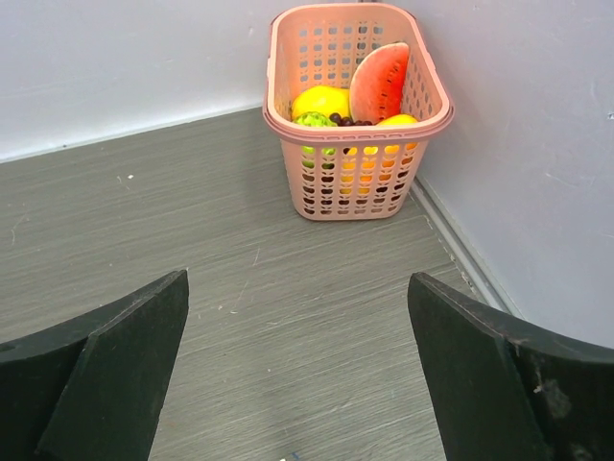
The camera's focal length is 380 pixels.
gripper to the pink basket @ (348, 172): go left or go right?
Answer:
Right
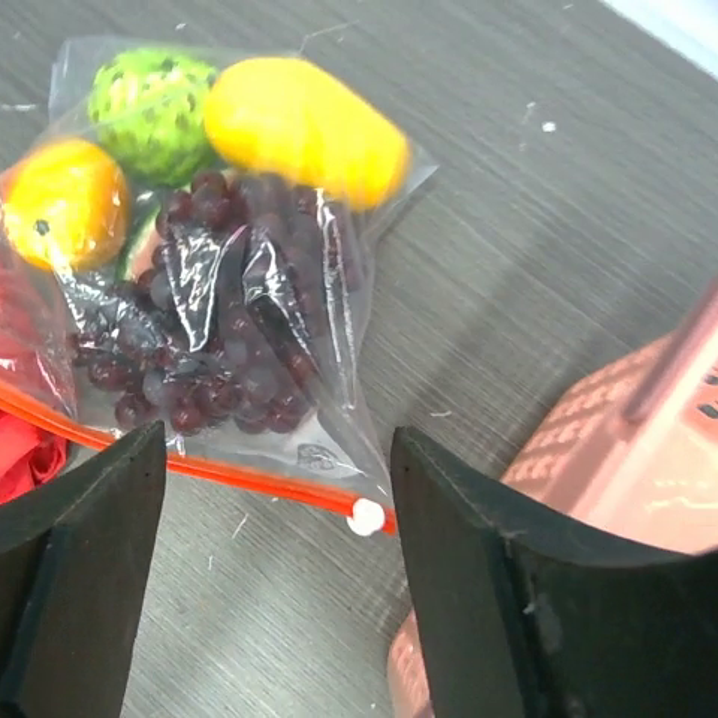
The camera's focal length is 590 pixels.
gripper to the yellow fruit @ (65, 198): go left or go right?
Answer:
Left
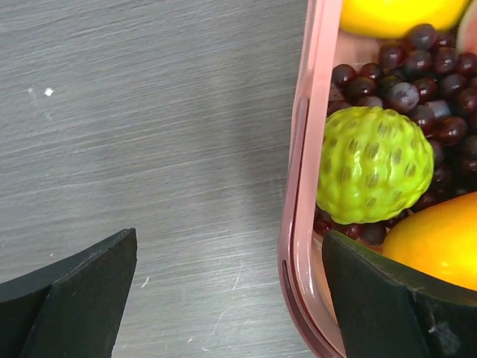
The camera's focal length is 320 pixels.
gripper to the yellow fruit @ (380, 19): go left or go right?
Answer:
Right
